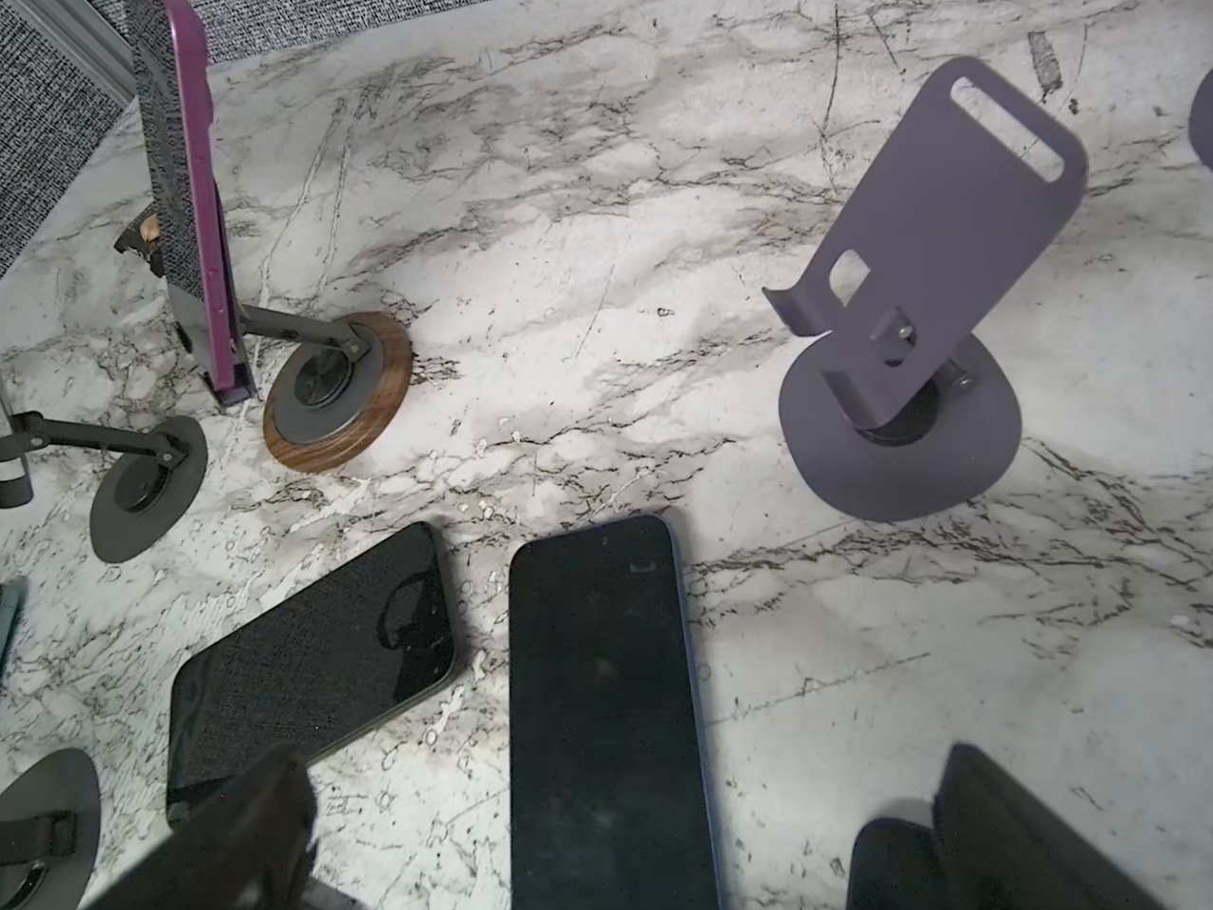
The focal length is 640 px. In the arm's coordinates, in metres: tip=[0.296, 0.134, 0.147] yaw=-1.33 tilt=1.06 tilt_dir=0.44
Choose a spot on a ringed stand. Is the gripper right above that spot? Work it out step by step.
Ringed stand: pixel (899, 399)
Where the gripper would land: (772, 826)
Error right in the picture ≈ 0.057 m
Error up in the picture ≈ 0.100 m
Picture right, in the arm's axes = (cos(yaw), sin(yaw)) = (cos(-1.33), sin(-1.33)) = (0.238, -0.971)
Picture up, in the arm's axes = (-sin(yaw), cos(yaw)) = (0.971, 0.238)
Move = error right × picture right + error up × picture up = 0.057 × (0.238, -0.971) + 0.100 × (0.971, 0.238) = (0.111, -0.032) m
Goal = tip + move = (0.296, 0.134) + (0.111, -0.032) = (0.407, 0.102) m
Distance to move = √(0.111² + (-0.032)²) = 0.116 m
Lined up (within 0.02 m)? 0.116 ≥ 0.02, so no
